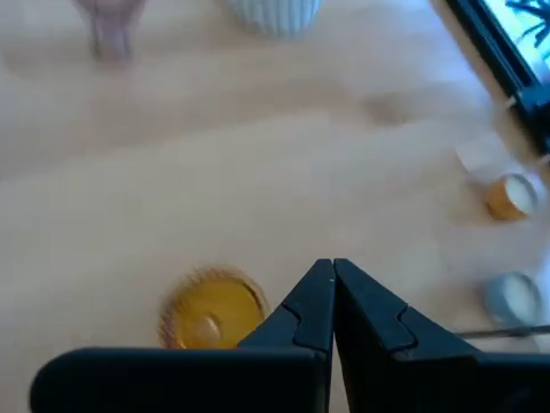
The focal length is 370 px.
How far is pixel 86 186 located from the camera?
0.323 metres

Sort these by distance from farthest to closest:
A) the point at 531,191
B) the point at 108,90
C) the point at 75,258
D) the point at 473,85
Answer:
the point at 473,85
the point at 531,191
the point at 108,90
the point at 75,258

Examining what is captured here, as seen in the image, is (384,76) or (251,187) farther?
(384,76)

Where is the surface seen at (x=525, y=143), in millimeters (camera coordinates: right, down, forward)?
(396, -99, 561)

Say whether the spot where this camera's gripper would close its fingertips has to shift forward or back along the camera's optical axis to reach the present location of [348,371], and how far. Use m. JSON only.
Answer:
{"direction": "back", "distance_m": 0.027}

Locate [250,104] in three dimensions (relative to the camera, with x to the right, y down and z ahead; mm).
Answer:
(-26, -111, 412)

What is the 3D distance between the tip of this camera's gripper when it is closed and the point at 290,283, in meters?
0.246

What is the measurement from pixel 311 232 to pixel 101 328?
20.2 centimetres

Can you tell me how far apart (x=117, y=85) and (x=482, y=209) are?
45.6 cm

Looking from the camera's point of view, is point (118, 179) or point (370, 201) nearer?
point (118, 179)

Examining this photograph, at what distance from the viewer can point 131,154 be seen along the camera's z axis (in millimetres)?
346

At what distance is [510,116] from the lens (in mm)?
574

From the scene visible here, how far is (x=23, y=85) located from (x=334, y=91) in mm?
323

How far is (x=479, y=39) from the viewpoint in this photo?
61.2cm

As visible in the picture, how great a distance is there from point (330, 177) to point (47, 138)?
271 mm

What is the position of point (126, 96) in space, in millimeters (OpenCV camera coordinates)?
(-143, -106, 367)

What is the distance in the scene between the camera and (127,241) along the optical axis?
0.317m

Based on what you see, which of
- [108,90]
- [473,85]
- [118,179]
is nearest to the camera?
[118,179]

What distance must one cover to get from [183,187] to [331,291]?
29.0 centimetres

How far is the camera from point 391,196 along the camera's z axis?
1.408 ft

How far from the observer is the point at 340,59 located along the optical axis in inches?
19.27

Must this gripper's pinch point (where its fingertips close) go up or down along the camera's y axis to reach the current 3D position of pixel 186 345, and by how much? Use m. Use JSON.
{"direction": "down", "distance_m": 0.061}

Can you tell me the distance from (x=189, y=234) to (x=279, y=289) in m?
0.095

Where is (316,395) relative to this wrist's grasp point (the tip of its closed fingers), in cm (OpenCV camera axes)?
(-1.2, -0.2, -7.3)

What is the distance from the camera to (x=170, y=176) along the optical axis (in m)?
0.351

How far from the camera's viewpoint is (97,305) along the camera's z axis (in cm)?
29.2

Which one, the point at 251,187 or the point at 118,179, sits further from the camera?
the point at 251,187
